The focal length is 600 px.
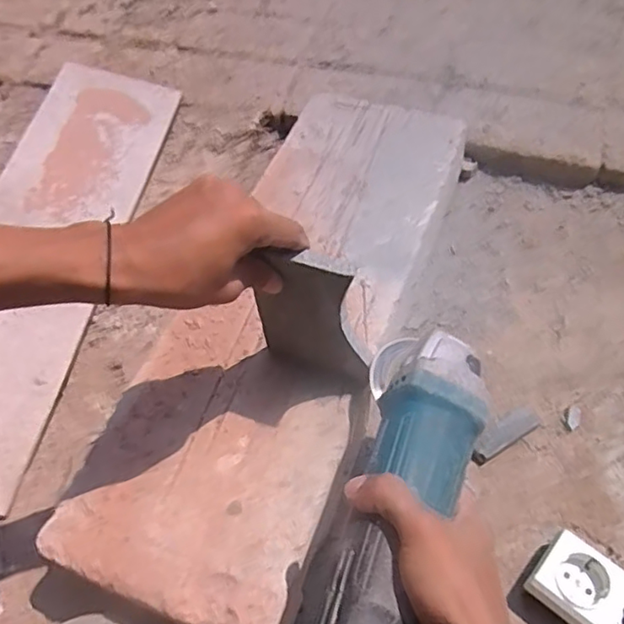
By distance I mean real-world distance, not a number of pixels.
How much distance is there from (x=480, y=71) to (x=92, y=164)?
1.816 feet

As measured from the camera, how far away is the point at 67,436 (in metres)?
0.626

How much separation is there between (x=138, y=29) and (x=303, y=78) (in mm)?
320

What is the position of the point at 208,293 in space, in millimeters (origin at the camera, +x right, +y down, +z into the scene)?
(-65, -11, 377)

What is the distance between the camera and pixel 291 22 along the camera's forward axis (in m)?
0.971

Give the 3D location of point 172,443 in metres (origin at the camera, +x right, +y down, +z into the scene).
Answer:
(-0.117, 0.111, 0.504)

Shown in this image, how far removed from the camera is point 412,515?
1.072ft

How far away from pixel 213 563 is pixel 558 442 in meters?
0.353

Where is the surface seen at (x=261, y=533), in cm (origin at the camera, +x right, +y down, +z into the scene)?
(-3.8, 16.8, 45.4)

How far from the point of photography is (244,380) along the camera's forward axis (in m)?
0.533

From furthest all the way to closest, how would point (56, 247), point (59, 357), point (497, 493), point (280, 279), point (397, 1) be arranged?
point (397, 1)
point (59, 357)
point (497, 493)
point (280, 279)
point (56, 247)

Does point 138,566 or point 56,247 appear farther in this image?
point 138,566

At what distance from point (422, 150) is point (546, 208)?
20.3 centimetres

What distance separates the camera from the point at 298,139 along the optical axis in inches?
28.40

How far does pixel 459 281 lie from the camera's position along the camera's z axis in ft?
2.321

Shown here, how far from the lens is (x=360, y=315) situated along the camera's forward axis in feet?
1.855

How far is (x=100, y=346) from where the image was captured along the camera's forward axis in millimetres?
689

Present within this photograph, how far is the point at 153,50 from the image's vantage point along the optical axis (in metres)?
0.966

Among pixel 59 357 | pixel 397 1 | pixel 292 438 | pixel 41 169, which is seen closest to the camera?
pixel 292 438

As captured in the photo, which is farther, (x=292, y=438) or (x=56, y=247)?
(x=292, y=438)

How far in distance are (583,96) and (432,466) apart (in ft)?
2.185

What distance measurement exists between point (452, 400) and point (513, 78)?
63.0 cm

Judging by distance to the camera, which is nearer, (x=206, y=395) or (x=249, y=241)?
(x=249, y=241)
